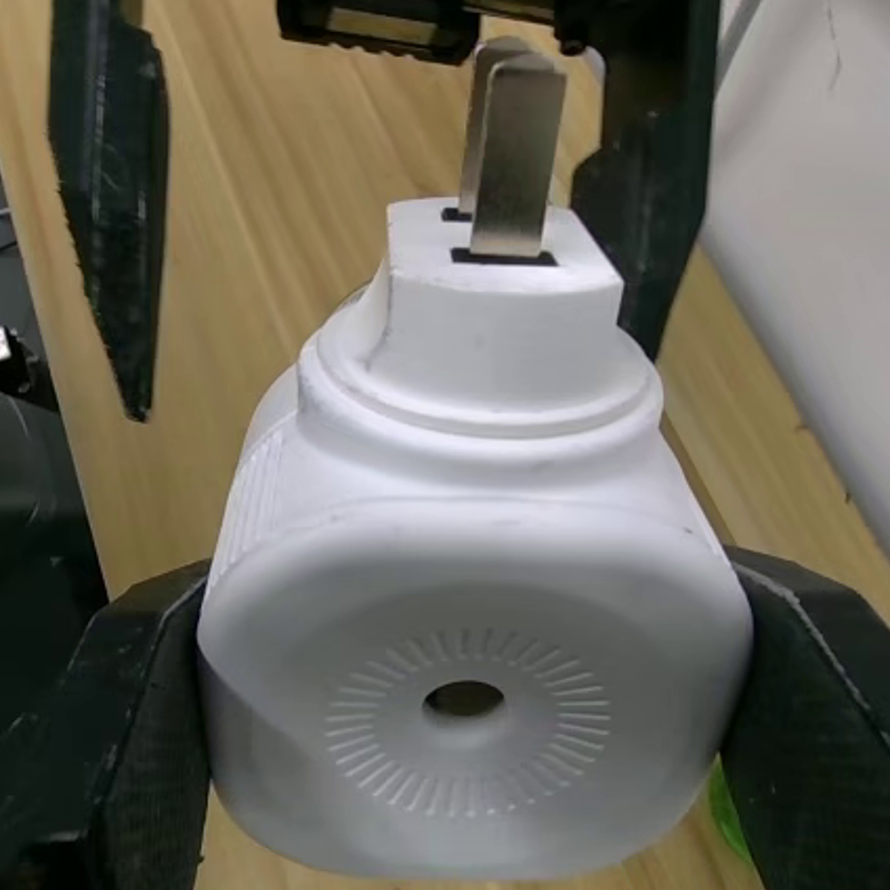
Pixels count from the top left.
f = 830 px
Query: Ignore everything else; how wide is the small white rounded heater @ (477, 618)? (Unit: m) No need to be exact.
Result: Roughly 0.05 metres.
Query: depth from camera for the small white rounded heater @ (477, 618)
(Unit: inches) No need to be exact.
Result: Roughly 3 inches.
